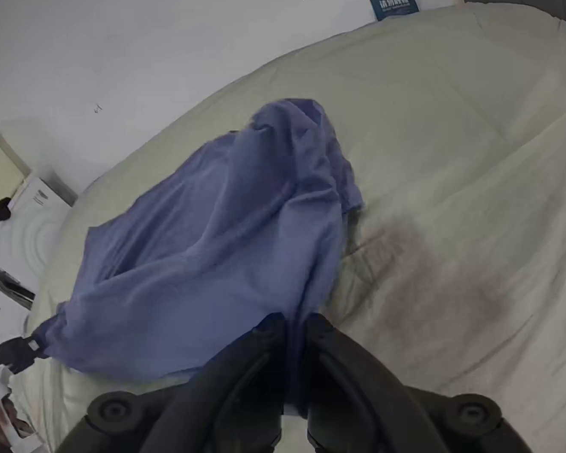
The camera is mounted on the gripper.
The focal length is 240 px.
What depth does the camera see the surface at (180, 39) at in millimeters? -> 655
What distance is the surface at (287, 8) from the camera at in millimeters? -> 601
What's the 3D distance the surface at (302, 44) to the surface at (180, 39) in millimeters? -> 451
